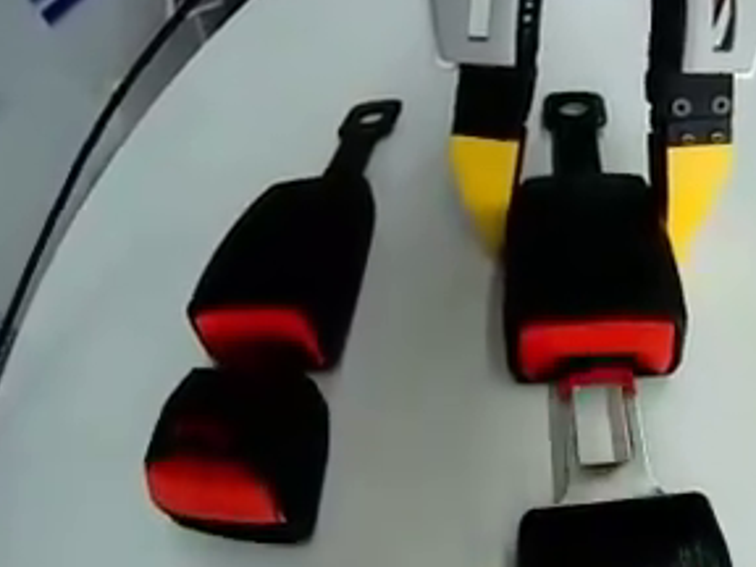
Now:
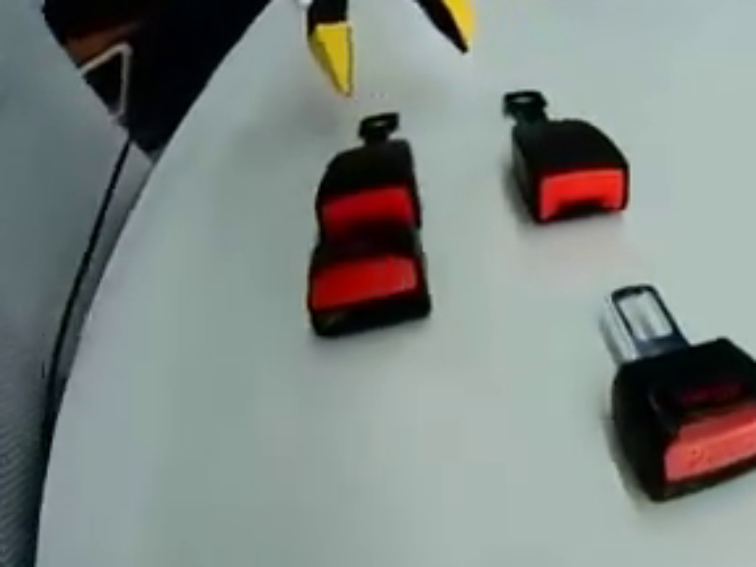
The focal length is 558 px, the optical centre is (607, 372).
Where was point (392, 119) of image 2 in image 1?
[390, 112]
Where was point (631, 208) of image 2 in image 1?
[685, 366]
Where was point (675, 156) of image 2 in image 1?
out of view
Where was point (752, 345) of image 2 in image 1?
out of view
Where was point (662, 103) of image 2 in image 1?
out of view
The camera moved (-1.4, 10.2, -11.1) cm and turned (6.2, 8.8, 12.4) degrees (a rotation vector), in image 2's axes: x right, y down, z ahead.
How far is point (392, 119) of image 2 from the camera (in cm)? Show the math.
Same point in image 1: (390, 112)
Lens distortion: too large to triangulate
Depth by eye ≈ 33.1 cm
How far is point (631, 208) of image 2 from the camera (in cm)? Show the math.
Same point in image 1: (685, 366)
Lens distortion: small
Without the rotation = (685, 366) rotated by (-6.2, -8.8, -12.4) degrees = (603, 419)
Disparity in y = 419 - 208 = 211 px
Pixels from centre = 419 - 372 = 47 px
Depth = (focal length * move down - pixels from centre * move ahead) / disparity = (558 * 10.2 - 47 * (-11.1)) / 211 = (5691.6 - (-521.7)) / 211 = 6213.3 / 211 = 29.4 cm
